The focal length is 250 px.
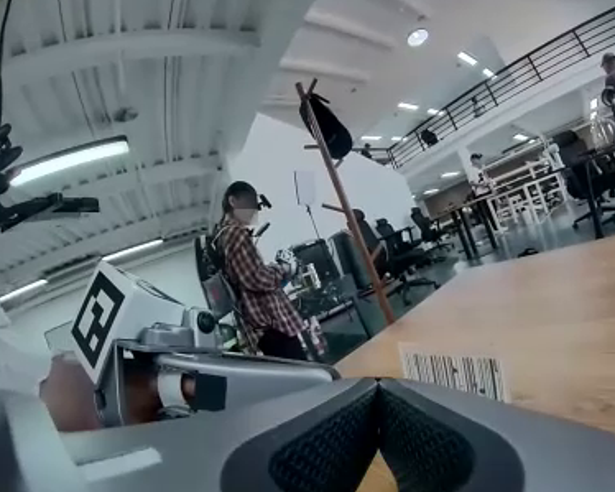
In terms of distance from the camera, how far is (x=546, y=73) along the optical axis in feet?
10.15

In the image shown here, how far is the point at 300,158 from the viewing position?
3.83 metres

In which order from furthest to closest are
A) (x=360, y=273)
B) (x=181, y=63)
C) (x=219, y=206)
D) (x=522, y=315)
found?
(x=219, y=206) → (x=360, y=273) → (x=181, y=63) → (x=522, y=315)

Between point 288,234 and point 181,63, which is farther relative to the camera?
point 288,234

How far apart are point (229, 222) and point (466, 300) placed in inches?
50.33

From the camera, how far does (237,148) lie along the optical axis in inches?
119.59

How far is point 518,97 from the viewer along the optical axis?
3.63 meters

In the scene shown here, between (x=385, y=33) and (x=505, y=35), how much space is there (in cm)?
276.5

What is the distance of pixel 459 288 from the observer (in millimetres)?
640

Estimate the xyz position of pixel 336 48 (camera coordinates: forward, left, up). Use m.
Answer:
(4.417, -0.360, 4.063)

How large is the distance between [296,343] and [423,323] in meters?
0.91

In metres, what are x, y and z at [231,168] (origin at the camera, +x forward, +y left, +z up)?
(3.035, 0.943, 0.920)

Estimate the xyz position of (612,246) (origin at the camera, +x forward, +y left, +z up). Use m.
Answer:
(0.314, -0.720, 0.007)

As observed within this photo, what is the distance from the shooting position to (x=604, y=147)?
2.323ft

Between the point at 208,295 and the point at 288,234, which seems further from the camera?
the point at 288,234

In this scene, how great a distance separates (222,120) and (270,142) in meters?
0.99

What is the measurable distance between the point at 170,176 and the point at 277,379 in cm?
363.7

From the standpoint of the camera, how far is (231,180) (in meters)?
3.00

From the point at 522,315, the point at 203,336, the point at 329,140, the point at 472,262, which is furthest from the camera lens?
the point at 472,262

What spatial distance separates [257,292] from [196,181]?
3.19 metres

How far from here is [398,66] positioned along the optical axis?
4838mm

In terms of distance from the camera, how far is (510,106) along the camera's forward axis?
3817 millimetres

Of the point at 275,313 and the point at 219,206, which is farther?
the point at 219,206
